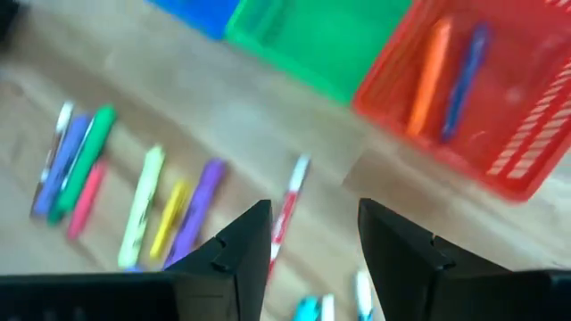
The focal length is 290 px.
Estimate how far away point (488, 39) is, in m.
0.21
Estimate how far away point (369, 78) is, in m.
0.18
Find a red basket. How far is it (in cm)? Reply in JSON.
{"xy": [508, 145], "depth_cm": 20.0}
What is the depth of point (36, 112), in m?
0.36
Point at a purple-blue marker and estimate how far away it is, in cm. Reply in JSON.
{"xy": [215, 168], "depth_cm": 26.5}
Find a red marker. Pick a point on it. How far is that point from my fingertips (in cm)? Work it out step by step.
Where the fingertips would meet: pixel (318, 211), depth ≈ 10.9 cm
Red marker: pixel (82, 212), depth ≈ 31.7 cm
Forward = object depth − fingertip depth = 31.7 − 10.9 = 20.8 cm
Right of the fingertips ≈ -24.0 cm
Down from the fingertips ≈ 3.7 cm
Total distance = √(forward² + right² + down²) = √(20.8² + (-24.0)² + 3.7²) = 32.0 cm
